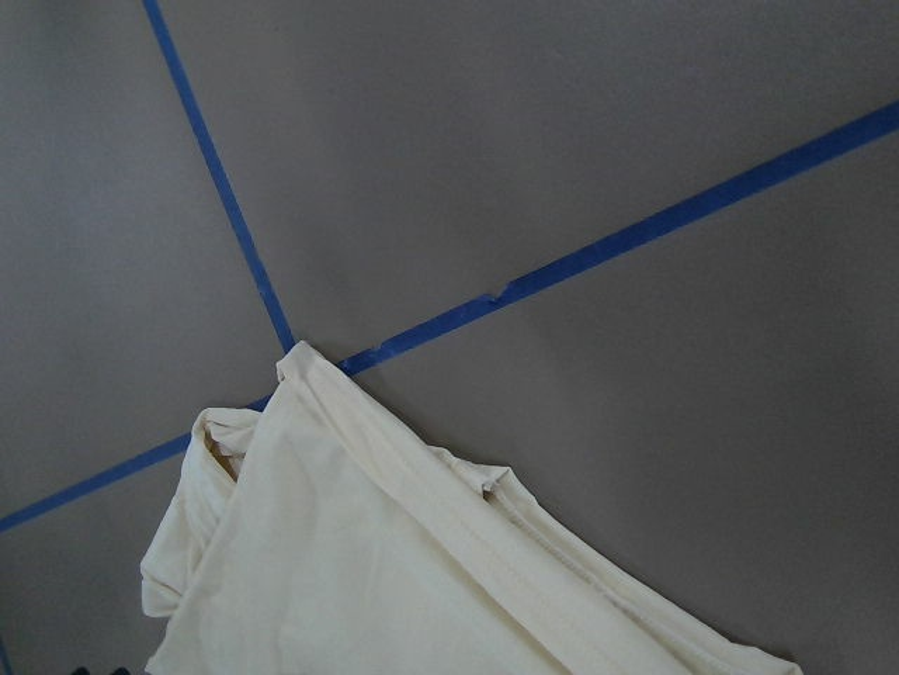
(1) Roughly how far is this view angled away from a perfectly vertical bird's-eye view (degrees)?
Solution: about 26 degrees
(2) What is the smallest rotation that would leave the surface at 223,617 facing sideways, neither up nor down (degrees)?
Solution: about 89 degrees
